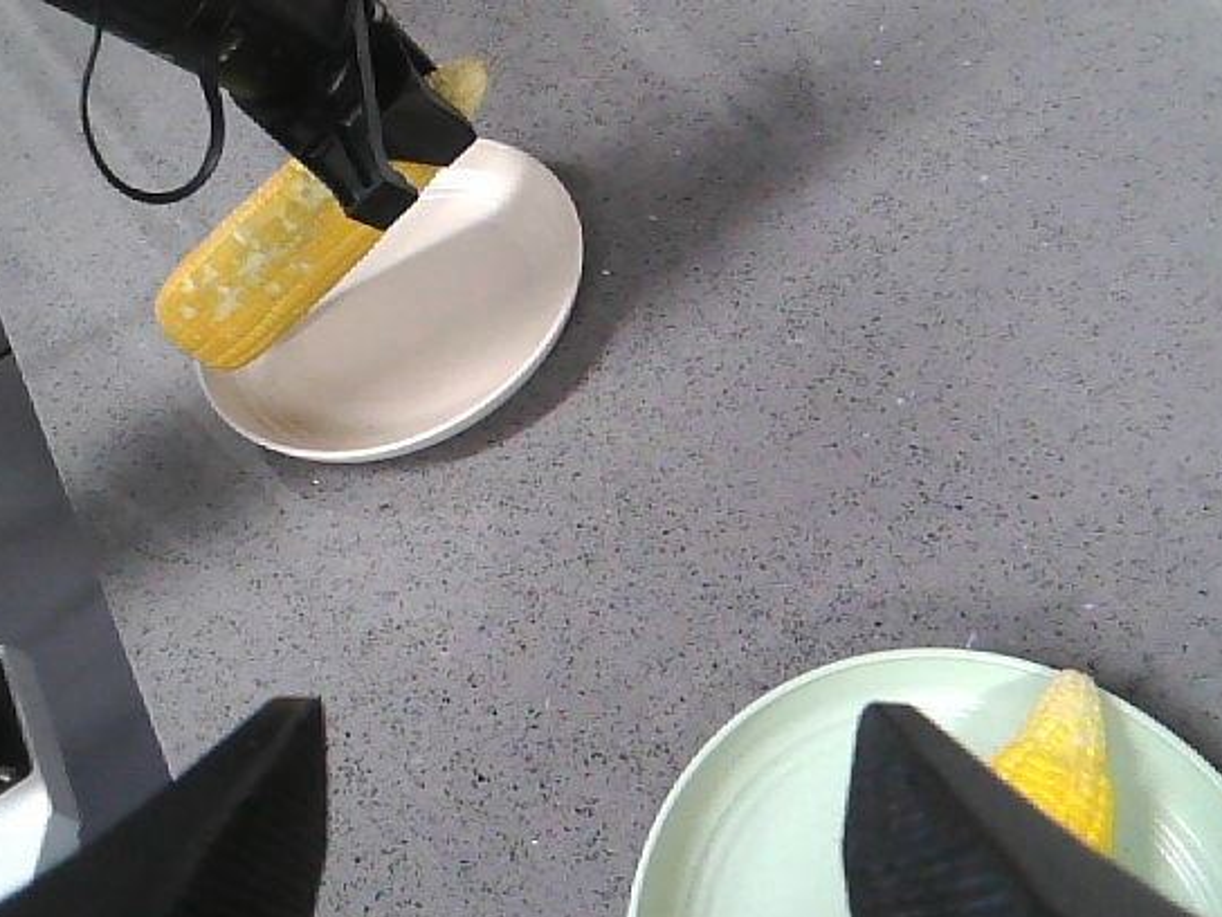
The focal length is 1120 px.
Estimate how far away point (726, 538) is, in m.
0.429
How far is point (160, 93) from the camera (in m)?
0.670
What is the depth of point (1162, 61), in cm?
50.3
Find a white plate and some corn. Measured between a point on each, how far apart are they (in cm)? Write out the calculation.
White plate: at (448, 315), depth ≈ 51.5 cm
Corn: at (1056, 763), depth ≈ 32.2 cm
Offset in the image plane ≈ 25.7 cm
Depth offset = 51.5 - 32.2 = 19.3 cm
Straight-line distance = √(offset in the image plane² + depth offset²) = √(25.7² + 19.3²) = 32.1 cm
